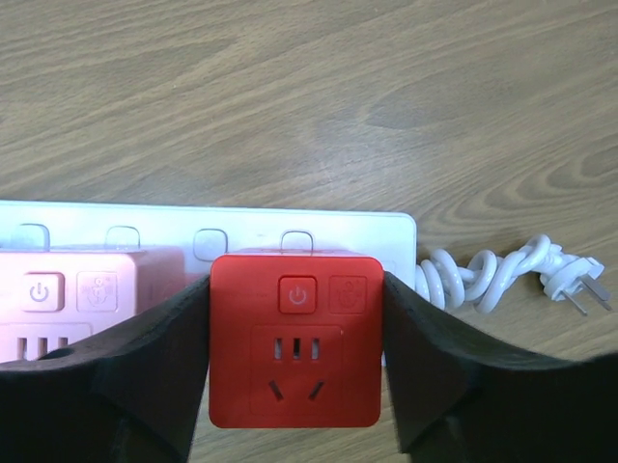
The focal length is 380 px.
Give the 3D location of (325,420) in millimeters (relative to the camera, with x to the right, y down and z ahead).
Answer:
(5, 63, 128)

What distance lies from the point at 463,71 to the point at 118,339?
222 millimetres

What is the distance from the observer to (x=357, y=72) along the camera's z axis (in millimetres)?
216

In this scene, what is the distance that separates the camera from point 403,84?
0.22 meters

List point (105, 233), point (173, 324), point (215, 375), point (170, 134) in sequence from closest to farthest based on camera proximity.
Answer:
1. point (173, 324)
2. point (215, 375)
3. point (105, 233)
4. point (170, 134)

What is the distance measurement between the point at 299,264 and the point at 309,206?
90 millimetres

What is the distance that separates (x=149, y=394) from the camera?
8.9 cm

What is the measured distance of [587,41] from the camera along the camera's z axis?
224mm

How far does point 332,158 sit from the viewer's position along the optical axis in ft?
0.71

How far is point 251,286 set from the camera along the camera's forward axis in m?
0.13

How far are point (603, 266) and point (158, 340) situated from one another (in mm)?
239

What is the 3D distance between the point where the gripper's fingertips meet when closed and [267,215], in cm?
5.0

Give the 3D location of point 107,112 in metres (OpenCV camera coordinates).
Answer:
(-0.111, -0.067, 0.207)

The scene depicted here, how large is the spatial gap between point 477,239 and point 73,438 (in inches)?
8.38

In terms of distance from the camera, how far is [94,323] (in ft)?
0.41

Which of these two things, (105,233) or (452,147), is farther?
(452,147)

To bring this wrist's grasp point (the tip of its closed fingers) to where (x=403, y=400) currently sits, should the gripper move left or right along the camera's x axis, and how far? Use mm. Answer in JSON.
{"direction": "right", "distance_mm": 31}

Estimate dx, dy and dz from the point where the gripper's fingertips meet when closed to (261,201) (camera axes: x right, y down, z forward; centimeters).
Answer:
(-2.3, -3.8, 6.4)

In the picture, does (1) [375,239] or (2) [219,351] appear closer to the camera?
(2) [219,351]

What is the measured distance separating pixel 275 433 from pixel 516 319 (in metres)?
0.16

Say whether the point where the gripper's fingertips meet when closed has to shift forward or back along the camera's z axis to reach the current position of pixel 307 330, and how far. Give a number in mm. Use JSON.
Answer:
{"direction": "back", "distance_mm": 21}

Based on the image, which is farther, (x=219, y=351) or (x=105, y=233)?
(x=105, y=233)

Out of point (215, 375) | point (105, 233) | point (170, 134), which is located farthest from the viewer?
point (170, 134)

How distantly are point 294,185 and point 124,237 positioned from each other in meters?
0.09

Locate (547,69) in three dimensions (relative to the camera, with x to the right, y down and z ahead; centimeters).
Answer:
(14.0, -9.7, 22.3)

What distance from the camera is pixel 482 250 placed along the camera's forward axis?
0.732ft

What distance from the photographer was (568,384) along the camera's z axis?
0.04m
